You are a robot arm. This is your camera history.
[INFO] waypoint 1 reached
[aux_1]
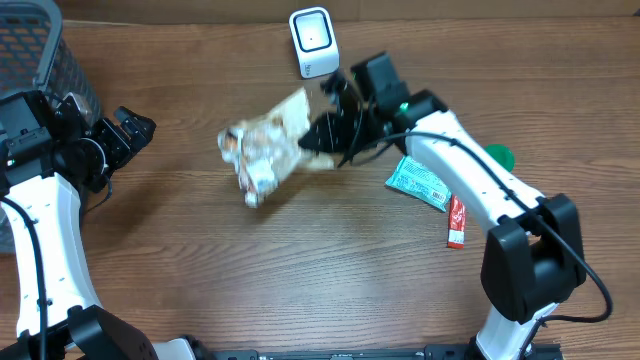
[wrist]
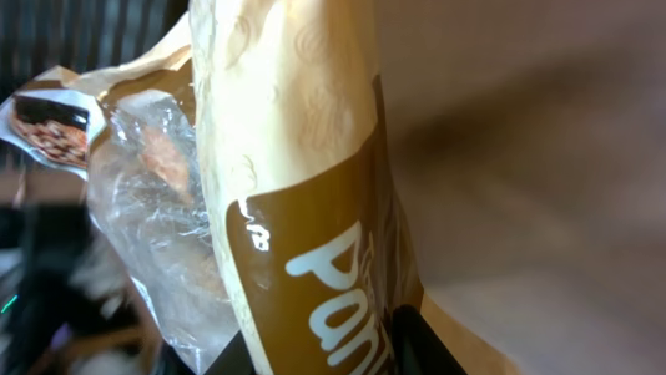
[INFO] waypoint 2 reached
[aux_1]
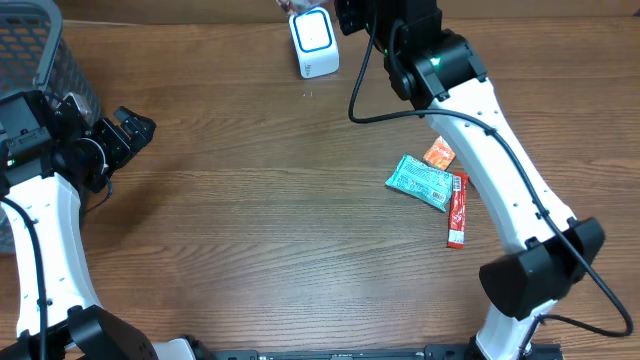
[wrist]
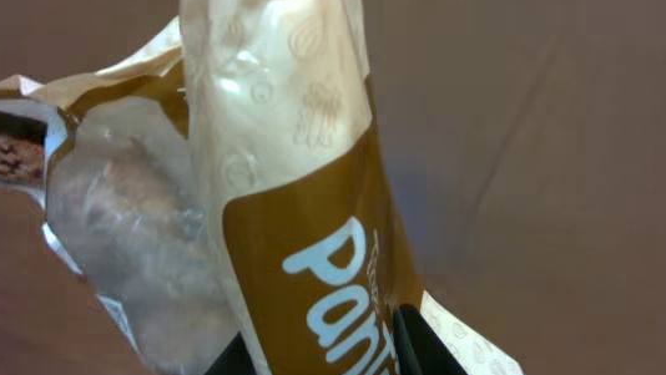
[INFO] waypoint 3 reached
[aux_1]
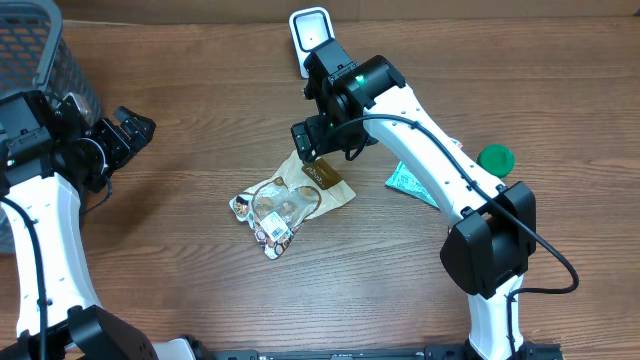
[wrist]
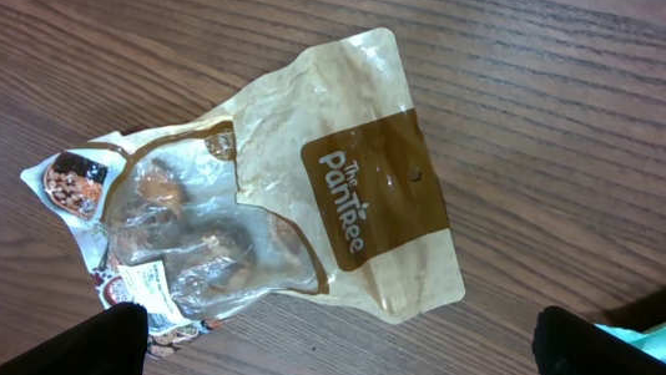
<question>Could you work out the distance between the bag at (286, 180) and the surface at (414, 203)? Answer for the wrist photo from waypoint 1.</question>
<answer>That's roughly 8.6 inches.</answer>
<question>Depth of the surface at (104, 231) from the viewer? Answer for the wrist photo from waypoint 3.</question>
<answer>It's about 9.6 inches away.</answer>
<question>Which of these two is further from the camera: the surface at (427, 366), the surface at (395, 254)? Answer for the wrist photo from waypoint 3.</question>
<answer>The surface at (427, 366) is more distant.</answer>
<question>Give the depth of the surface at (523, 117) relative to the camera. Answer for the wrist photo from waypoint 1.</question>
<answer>Close to 8.6 inches.</answer>
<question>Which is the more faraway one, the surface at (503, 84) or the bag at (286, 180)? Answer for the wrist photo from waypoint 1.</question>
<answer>The surface at (503, 84) is farther.</answer>
